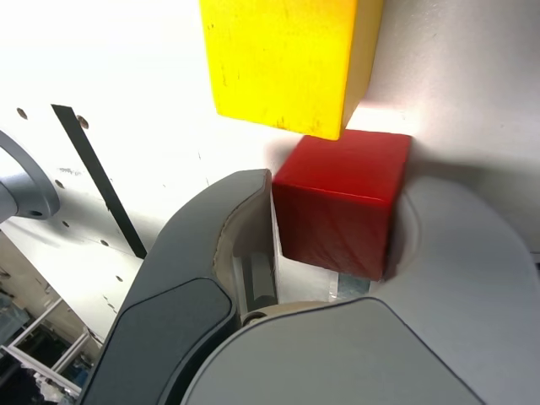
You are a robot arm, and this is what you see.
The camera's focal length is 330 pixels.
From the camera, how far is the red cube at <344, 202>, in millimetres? 100 millimetres
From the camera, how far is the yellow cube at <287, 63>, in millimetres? 82 millimetres
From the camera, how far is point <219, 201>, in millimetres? 99 millimetres
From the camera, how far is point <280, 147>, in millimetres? 153 millimetres
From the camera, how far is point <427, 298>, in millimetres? 61 millimetres
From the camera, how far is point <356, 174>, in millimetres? 105 millimetres
